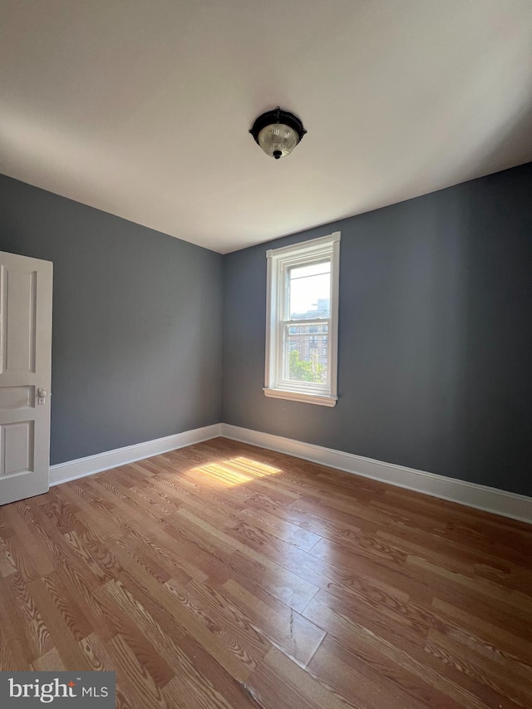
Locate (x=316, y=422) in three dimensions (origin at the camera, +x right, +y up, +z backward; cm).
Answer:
(58, -78, -309)

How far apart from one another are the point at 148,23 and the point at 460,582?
314 centimetres

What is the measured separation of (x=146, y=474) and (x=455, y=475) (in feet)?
9.34

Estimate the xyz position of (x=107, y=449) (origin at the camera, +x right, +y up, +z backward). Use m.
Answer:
(-1.66, -0.99, -2.81)

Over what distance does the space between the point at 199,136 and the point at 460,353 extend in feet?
8.46

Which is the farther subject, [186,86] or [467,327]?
[467,327]

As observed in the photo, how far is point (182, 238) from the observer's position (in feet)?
11.3

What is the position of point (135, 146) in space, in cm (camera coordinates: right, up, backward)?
(-91, 144, -187)

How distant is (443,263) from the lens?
7.72 ft

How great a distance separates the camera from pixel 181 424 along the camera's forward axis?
3531 mm

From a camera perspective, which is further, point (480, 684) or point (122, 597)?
point (122, 597)

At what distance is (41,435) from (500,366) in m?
3.80

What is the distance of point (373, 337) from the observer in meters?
2.72

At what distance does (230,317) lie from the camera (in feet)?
13.0

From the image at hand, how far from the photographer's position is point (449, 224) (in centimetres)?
232

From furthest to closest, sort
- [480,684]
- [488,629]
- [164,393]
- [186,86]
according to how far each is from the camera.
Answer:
[164,393] > [186,86] > [488,629] > [480,684]

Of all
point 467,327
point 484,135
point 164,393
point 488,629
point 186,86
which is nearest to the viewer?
point 488,629

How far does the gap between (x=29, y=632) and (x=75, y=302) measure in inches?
93.7

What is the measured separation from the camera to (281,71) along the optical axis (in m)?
1.36

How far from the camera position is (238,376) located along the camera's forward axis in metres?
3.86

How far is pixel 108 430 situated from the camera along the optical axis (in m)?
2.83

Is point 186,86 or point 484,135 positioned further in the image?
point 484,135

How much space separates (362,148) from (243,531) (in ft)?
9.05
